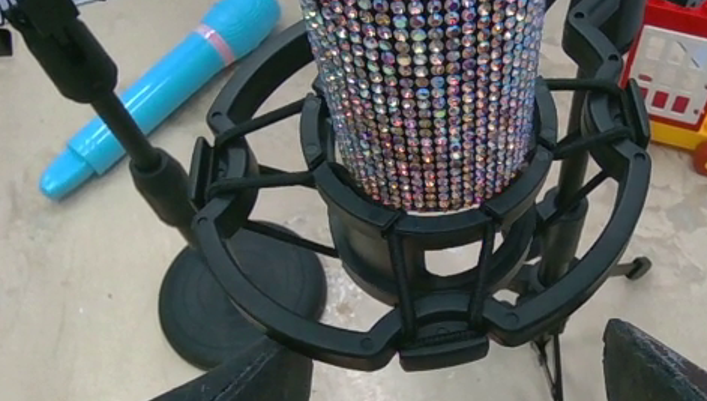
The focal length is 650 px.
* **distance between the point at <6, 380> and the point at <671, 33> (centimetres):** 47.7
* **distance between the point at <365, 232> and the point at <664, 322> (centimetres):** 34.5
* **distance between the point at <239, 17> and the point at <182, 244> (centimetres):** 19.4
* **farther from camera (the point at <671, 33> vs the point at <6, 380>):** point at <6, 380>
